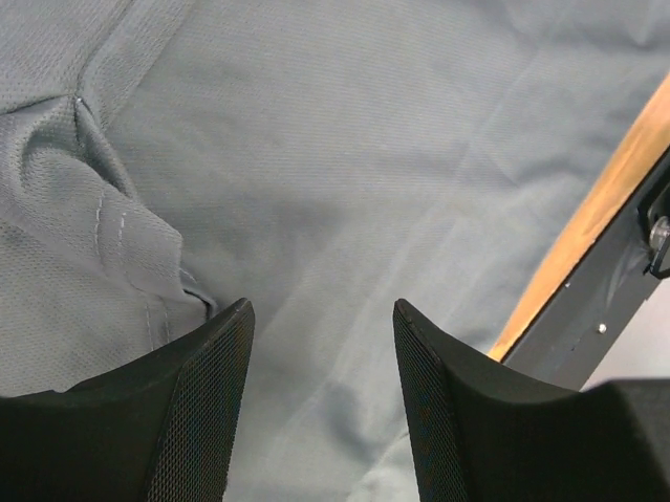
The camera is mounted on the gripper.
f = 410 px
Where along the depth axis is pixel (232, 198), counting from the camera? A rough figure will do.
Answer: 6 inches
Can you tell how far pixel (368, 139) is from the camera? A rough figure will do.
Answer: 7 inches
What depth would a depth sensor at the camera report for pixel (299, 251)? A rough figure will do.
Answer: 7 inches
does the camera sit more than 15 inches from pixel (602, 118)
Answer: no
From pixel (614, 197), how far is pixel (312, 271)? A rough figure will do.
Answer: 10 inches
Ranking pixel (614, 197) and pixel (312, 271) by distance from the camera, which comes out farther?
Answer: pixel (614, 197)
